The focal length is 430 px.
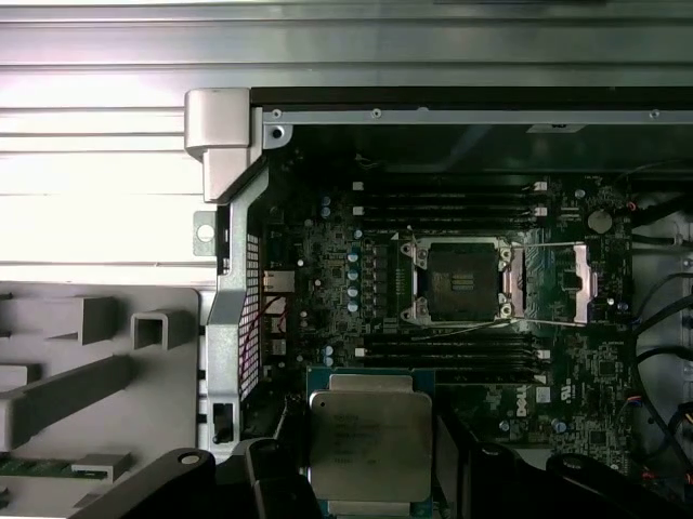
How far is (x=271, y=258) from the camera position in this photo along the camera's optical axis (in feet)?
1.15

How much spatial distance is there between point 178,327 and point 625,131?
0.34 meters

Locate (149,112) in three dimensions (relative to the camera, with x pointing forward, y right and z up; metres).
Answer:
(0.388, -0.177, 0.141)

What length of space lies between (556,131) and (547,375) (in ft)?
0.70

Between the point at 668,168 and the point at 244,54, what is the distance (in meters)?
0.37

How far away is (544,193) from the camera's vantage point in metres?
0.34

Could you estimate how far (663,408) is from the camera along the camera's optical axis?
0.36 m

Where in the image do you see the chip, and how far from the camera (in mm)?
(369, 446), 146 mm

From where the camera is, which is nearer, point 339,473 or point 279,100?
point 339,473

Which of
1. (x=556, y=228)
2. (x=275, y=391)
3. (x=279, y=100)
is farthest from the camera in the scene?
(x=556, y=228)

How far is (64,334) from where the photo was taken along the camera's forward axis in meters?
0.38

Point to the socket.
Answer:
(455,280)

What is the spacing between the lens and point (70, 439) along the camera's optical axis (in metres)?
0.38

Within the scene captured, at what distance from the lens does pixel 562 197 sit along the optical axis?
0.36 meters

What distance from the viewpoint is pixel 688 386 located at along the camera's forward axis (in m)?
0.36

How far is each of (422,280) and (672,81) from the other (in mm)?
282

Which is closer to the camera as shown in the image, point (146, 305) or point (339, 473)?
point (339, 473)

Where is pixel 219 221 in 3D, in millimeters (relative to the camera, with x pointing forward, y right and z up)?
(229, -67, 25)

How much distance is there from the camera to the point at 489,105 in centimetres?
21.3
